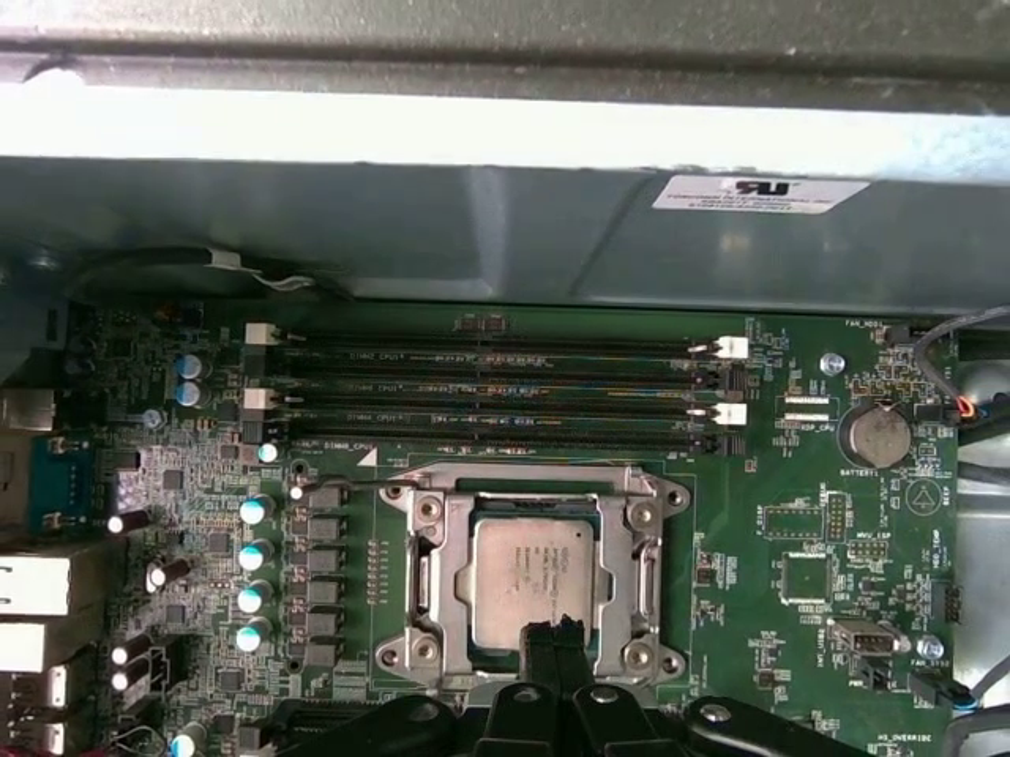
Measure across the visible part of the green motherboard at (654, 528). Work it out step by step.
True size: about 27.3 cm
Opposite edges: (145, 527), (953, 529)
Size in pixels = sqrt((953 - 145)^2 + (529 - 527)^2) = 808 px
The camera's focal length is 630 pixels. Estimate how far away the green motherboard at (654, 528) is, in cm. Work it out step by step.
Distance = focal length * true size / size in pixels = 630 * 27.3 / 808 = 21.3 cm
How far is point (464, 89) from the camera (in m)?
0.061
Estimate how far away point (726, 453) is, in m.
0.191
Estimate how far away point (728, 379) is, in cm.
19.5
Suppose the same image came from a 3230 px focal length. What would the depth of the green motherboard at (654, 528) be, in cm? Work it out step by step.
Distance = focal length * true size / size in pixels = 3230 * 27.3 / 808 = 109.1 cm
